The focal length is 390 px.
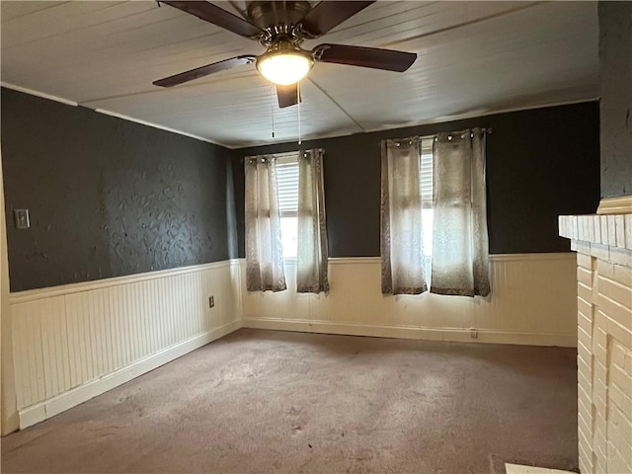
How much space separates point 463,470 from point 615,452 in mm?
728

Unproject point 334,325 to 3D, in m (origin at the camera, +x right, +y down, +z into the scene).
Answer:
(0.21, 1.00, 4.49)

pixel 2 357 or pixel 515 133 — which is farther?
pixel 515 133

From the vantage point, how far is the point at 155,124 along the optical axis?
3686 mm

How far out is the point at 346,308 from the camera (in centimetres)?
444

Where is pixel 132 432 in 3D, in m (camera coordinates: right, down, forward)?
(-1.13, 1.20, 2.44)

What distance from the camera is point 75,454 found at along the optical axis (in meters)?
2.21

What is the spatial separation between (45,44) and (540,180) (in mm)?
3880

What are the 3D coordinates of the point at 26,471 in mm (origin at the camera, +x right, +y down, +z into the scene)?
(-1520, 1230, 2070)

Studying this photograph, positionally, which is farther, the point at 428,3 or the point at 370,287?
the point at 370,287

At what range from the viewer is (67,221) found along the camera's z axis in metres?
2.90

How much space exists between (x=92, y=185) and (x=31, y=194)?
0.47 metres

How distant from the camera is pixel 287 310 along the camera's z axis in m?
4.70

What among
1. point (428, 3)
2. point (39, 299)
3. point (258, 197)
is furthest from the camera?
point (258, 197)

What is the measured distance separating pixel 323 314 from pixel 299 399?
1.76 metres

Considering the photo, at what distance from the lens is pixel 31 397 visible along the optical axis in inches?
102

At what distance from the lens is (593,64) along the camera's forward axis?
2584mm

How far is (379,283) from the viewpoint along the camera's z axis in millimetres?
4281

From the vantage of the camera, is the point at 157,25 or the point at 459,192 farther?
the point at 459,192

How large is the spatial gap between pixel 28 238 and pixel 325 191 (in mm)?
2764

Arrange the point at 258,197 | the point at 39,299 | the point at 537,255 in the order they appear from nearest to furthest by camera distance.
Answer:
1. the point at 39,299
2. the point at 537,255
3. the point at 258,197

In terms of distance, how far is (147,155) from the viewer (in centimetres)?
363

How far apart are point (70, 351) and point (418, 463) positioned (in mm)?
2478
